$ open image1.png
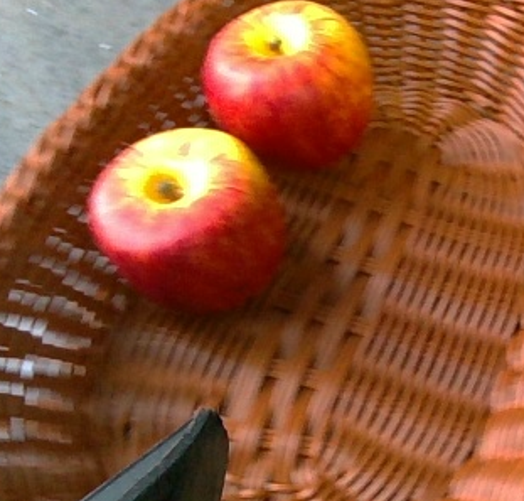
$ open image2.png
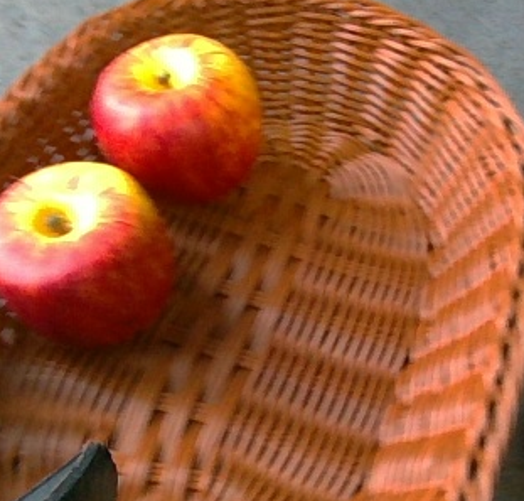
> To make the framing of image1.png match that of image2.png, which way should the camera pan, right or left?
right
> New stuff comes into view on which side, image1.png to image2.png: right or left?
right
